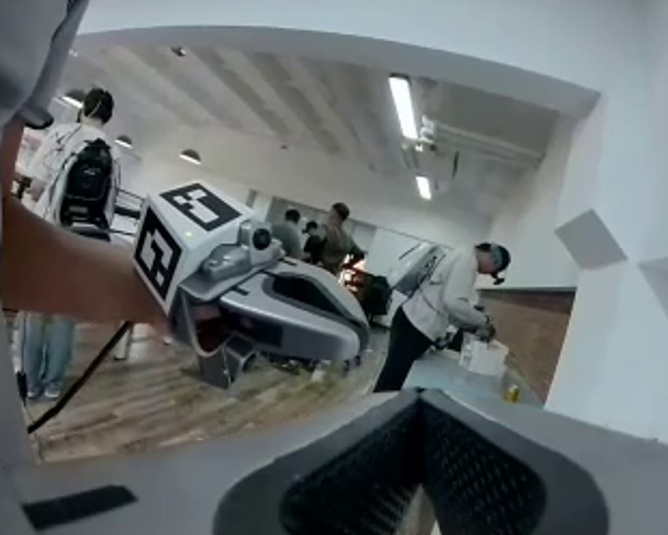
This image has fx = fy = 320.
Does the surface at <371, 89> or the surface at <537, 57> sit farther from the camera? Answer in JSON.
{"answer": "surface at <371, 89>"}
please estimate depth for the surface at <326, 171>
In meters, please. No need to be exact. Answer in JSON.
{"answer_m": 5.1}
Please report the distance between the lens and the surface at <587, 89>. In meters, please. No need to be exact. Answer in JSON.
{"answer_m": 0.8}
For the surface at <632, 16> and the surface at <339, 378>, whose distance to the camera is larger? Answer in JSON.
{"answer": "surface at <339, 378>"}
Measure the straight-line distance from the surface at <326, 171> to the surface at <537, 57>. In meters, please. No need to be exact. Answer in JSON.
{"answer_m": 4.4}
What is the depth value of the surface at <541, 281> in meters? No need to be exact. Answer in JSON.
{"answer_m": 1.7}
